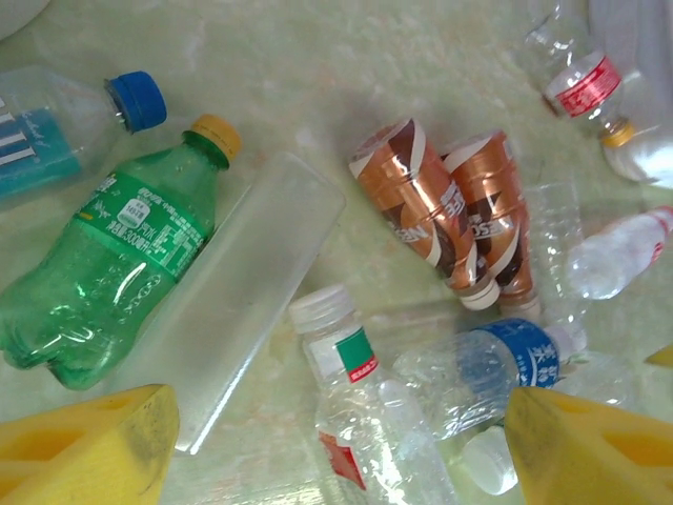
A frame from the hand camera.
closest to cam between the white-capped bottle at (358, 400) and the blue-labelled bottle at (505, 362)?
the white-capped bottle
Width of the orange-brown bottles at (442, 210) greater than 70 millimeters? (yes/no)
no
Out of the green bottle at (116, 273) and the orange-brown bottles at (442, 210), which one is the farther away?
the orange-brown bottles
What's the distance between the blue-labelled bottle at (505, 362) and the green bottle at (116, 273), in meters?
0.260 meters
